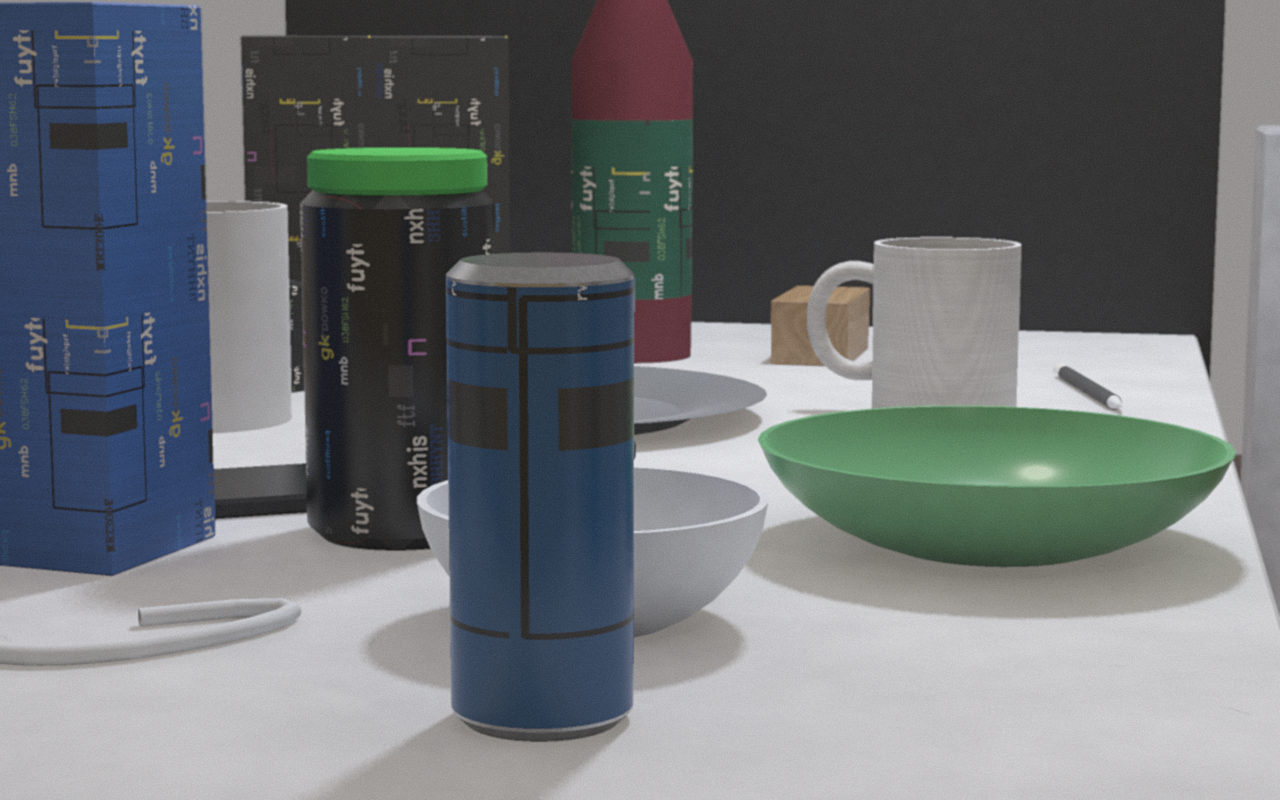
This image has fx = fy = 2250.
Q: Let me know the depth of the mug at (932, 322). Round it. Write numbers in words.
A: one hundred sixteen centimetres
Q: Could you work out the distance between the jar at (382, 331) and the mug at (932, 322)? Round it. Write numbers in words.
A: thirty-nine centimetres
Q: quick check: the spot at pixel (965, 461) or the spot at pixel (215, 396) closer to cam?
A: the spot at pixel (965, 461)
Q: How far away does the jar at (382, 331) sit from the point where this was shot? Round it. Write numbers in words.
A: eighty-five centimetres
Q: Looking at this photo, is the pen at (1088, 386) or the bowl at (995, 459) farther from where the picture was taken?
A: the pen
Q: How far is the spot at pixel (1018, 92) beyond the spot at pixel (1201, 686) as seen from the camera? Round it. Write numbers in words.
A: eighty-five centimetres
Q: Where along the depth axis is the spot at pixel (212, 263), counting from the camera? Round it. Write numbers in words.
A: one hundred thirteen centimetres
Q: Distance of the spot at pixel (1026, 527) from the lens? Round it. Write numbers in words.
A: eighty centimetres
